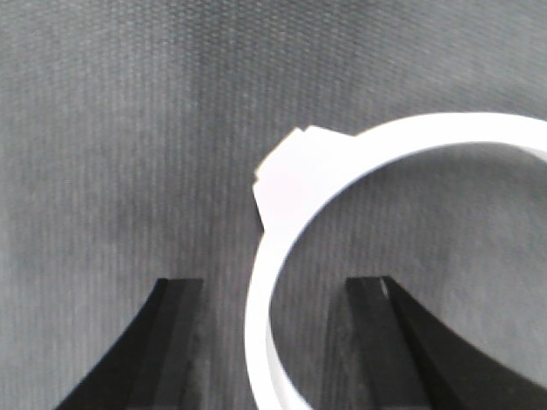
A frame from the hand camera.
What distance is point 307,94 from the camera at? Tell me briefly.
From where the picture was taken, point 307,94 is about 5.1 in away.
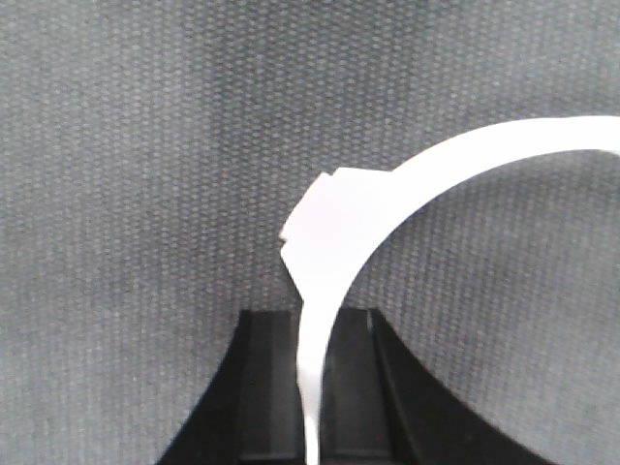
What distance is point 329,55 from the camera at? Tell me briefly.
From where the picture was taken, point 329,55 is about 4.6 in away.
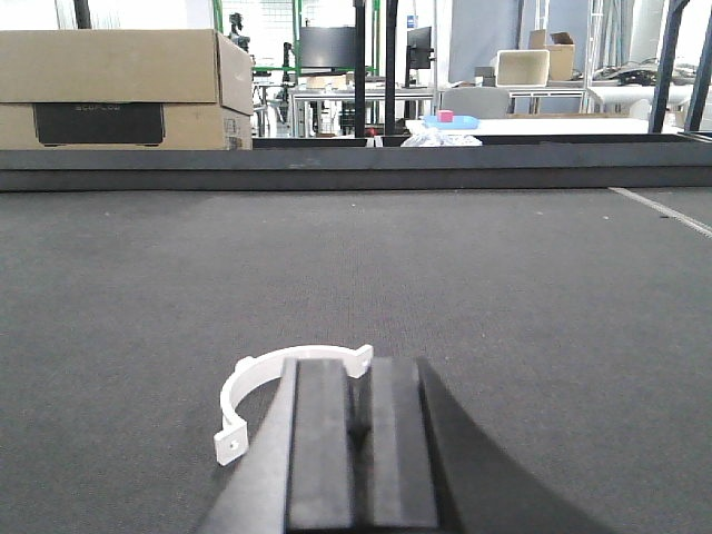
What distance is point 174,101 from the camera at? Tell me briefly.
From where the picture was taken, point 174,101 is about 39.8 in away.
